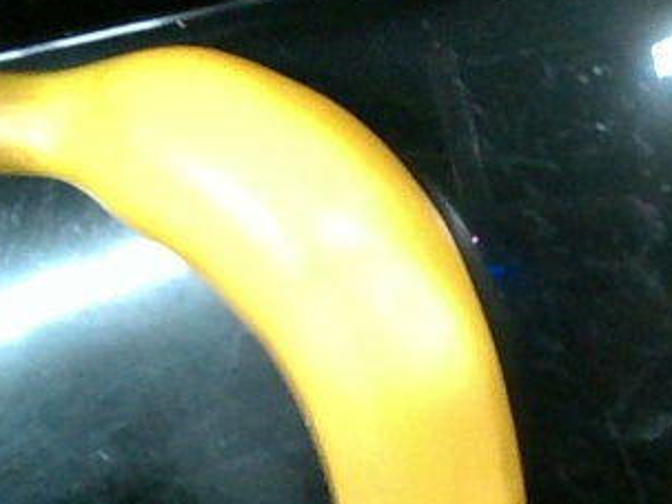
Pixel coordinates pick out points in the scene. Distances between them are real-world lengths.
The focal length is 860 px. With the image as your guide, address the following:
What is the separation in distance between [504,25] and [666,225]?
51mm

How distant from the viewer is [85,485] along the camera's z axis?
19.2cm

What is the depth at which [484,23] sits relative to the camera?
17.1cm

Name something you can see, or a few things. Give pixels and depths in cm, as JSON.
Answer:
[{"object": "banana", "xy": [364, 329], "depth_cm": 12.8}, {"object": "glossy box floor", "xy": [650, 287], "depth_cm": 16.4}]

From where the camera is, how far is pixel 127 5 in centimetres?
17.9

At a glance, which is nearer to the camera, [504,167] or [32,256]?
[504,167]

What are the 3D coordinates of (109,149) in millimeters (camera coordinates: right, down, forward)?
(-35, -16, 144)

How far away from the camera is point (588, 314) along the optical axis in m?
0.167

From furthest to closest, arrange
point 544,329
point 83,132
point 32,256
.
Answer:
point 32,256 → point 544,329 → point 83,132

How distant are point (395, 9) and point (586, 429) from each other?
92mm

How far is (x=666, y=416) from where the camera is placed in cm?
16.4

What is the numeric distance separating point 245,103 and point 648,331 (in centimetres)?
8.9

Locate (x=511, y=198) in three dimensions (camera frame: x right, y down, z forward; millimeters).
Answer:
(35, -11, 170)

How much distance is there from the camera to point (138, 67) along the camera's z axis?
14.5 cm

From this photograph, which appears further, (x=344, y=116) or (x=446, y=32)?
(x=446, y=32)

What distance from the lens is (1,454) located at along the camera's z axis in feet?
0.645

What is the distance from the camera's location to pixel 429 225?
0.446ft

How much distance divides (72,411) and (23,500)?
0.023m
